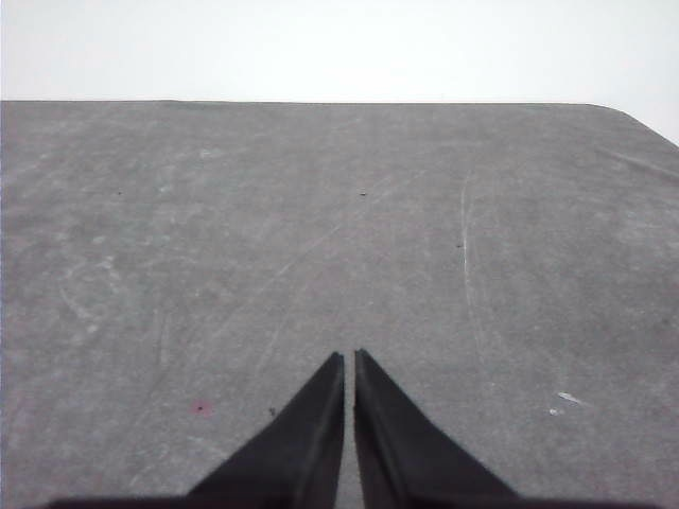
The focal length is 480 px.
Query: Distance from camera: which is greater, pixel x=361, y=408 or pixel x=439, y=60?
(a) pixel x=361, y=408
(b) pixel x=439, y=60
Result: b
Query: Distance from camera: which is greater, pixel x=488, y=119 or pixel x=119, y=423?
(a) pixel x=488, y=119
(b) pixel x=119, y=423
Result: a
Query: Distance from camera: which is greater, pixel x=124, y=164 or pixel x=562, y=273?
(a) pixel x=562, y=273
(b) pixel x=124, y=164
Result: b
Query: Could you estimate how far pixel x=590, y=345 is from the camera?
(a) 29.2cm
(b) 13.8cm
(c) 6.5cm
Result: a
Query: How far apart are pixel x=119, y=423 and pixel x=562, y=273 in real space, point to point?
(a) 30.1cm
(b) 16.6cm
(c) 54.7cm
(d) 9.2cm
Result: a
